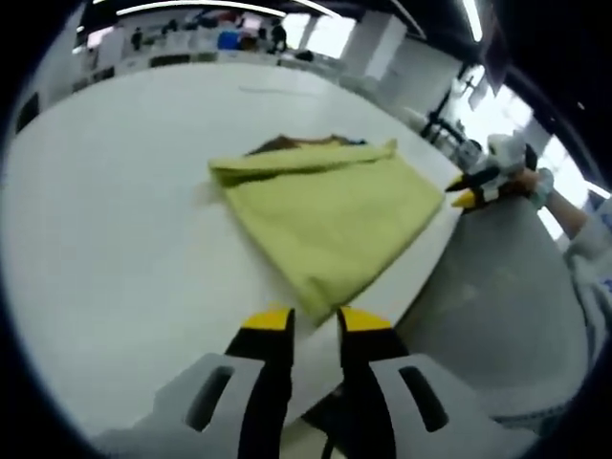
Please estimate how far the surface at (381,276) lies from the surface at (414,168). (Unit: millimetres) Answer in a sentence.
The distance from the surface at (381,276) to the surface at (414,168) is 339 mm.
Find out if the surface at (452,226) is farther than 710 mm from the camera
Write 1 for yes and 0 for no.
0
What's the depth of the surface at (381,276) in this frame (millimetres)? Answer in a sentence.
The range from the camera to the surface at (381,276) is 182 mm.
